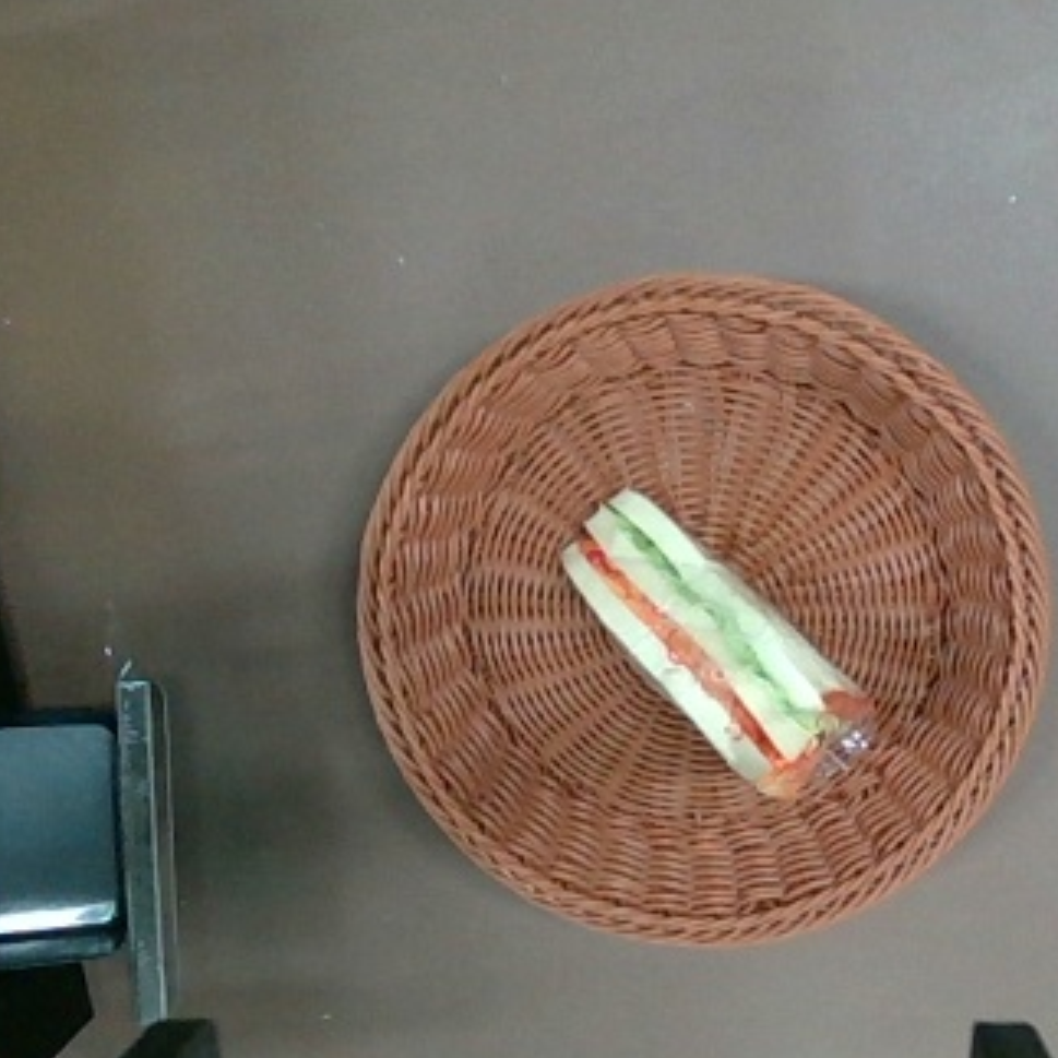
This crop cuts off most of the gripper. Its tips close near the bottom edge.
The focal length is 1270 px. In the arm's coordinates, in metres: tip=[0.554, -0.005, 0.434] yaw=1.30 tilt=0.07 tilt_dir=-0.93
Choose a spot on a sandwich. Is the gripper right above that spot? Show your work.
Sandwich: pixel (715, 637)
Going straight down, the gripper lands at: (701, 569)
Offset right in the image ~ 0.007 m
Offset up in the image ~ -0.024 m
Image right, in the arm's axes = (cos(yaw), sin(yaw)) = (cos(1.30), sin(1.30)) = (0.267, 0.964)
Image up, in the arm's axes = (-sin(yaw), cos(yaw)) = (-0.964, 0.267)
Move = offset right * image right + offset up * image up = 0.007 * (0.267, 0.964) + (-0.024) * (-0.964, 0.267) = (0.025, 0.000) m
Goal = tip + move = (0.554, -0.005) + (0.025, 0.000) = (0.579, -0.005) m
Length of the move = sqrt(0.025**2 + 0.000**2) = 0.025 m
Lined up (within 0.02 m)? 0.025 >= 0.02, so no
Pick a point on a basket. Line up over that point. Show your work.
Basket: pixel (502, 489)
Going straight down, the gripper lands at: (701, 569)
Offset right in the image ~ -0.090 m
Offset up in the image ~ 0.027 m
Image right, in the arm's axes = (cos(yaw), sin(yaw)) = (cos(1.30), sin(1.30)) = (0.267, 0.964)
Image up, in the arm's axes = (-sin(yaw), cos(yaw)) = (-0.964, 0.267)
Move = offset right * image right + offset up * image up = -0.090 * (0.267, 0.964) + 0.027 * (-0.964, 0.267) = (-0.050, -0.080) m
Goal = tip + move = (0.554, -0.005) + (-0.050, -0.080) = (0.504, -0.085) m
Length of the move = sqrt((-0.050)**2 + (-0.080)**2) = 0.094 m
Lined up already (within 0.02 m)? 0.094 >= 0.02, so no
